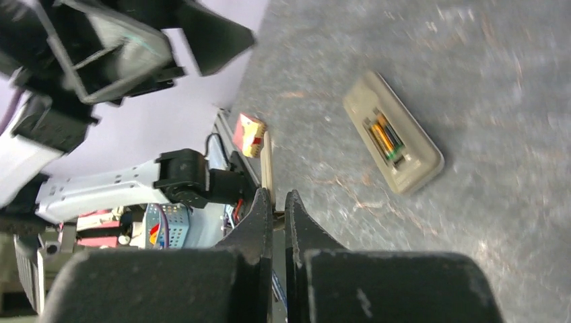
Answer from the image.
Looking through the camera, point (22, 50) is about 249 mm away.
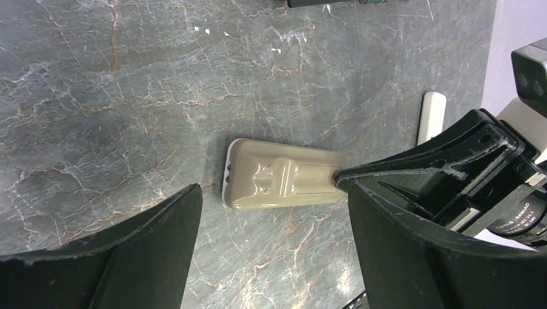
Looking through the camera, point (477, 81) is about 591 mm away.
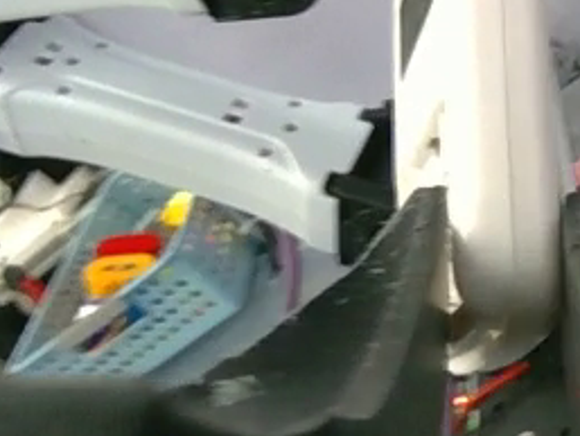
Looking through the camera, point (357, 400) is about 74 mm away.
